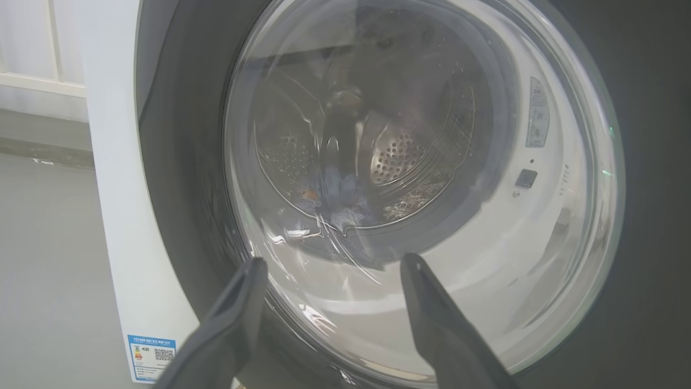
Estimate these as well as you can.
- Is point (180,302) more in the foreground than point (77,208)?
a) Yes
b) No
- a
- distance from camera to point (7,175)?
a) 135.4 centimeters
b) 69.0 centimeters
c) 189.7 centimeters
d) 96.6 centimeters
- d
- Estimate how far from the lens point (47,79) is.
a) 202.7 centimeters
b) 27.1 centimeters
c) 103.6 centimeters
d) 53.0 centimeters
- c
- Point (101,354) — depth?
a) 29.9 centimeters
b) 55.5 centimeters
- b
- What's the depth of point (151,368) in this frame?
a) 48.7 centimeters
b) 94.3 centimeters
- a
